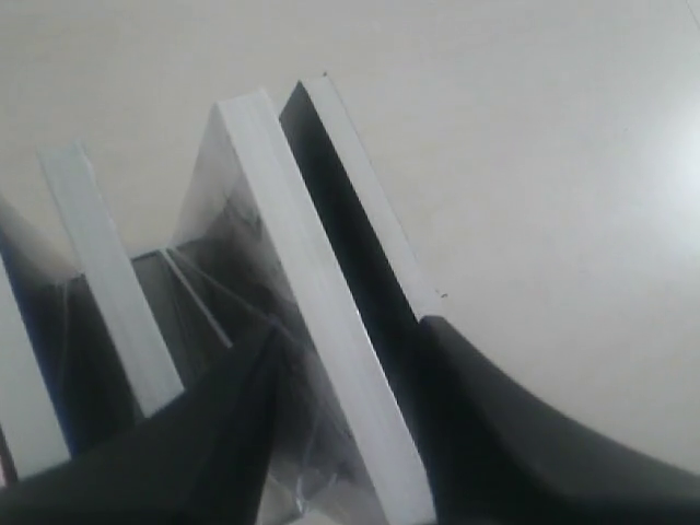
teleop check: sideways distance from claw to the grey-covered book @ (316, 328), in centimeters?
Left: 1.1 cm.
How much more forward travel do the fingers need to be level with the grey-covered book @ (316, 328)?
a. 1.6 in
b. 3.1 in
a
